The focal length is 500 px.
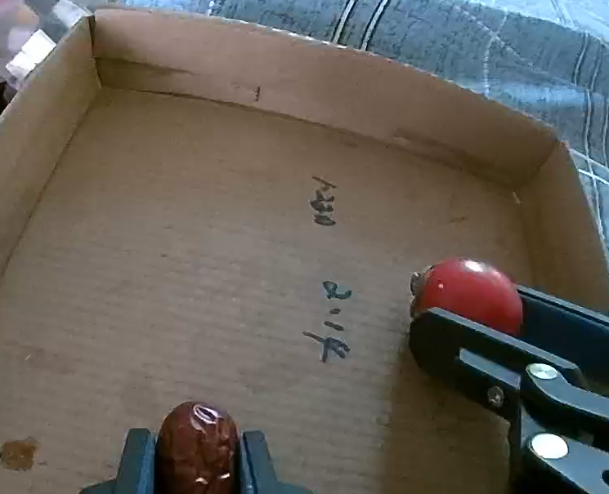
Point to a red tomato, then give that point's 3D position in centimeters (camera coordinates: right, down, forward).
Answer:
(472, 290), at (4.9, 1.1, 14.2)

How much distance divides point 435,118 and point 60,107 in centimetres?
14.6

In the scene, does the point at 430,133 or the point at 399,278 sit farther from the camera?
the point at 430,133

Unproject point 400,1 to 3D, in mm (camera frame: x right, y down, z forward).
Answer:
(61, -142, 265)

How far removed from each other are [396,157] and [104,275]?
0.13 m

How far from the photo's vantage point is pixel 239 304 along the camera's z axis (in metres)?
0.15

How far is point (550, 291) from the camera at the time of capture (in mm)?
185

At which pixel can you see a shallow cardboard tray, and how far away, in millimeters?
[71,269], 142 millimeters

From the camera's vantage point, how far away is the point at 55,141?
0.16 metres

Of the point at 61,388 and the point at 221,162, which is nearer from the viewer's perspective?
the point at 61,388

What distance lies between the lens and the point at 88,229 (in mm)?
152

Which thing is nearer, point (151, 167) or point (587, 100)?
point (151, 167)

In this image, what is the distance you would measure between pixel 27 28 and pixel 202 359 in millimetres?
639

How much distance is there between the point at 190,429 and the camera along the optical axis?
0.11 meters

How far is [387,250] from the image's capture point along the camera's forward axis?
0.18 meters

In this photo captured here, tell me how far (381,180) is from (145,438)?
0.438 feet

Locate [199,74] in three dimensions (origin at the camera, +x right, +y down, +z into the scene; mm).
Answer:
(-40, -71, 195)

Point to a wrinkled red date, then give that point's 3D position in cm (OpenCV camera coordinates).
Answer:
[198, 461], at (-2.3, 4.8, 10.4)

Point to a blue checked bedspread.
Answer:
(529, 8)

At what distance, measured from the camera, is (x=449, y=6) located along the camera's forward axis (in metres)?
0.27

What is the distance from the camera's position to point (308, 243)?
0.17m
